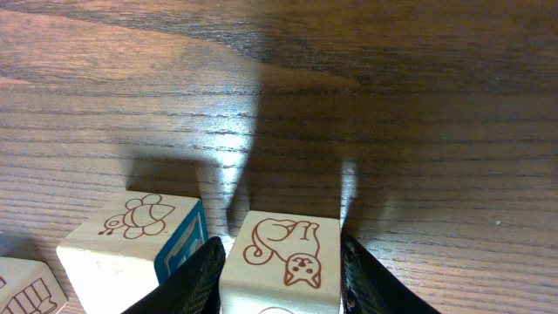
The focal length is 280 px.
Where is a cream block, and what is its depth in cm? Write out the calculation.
Location: (282, 270)
Edge pixels: (226, 262), (339, 262)
Apparent size = 339 - 226 = 113 px
True size: about 3.0 cm
Distance = focal length * true size / apparent size = 280 * 3.0 / 113 = 7.4 cm
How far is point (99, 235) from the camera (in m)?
0.081
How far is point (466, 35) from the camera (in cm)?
6.3
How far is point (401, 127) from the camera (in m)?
0.075
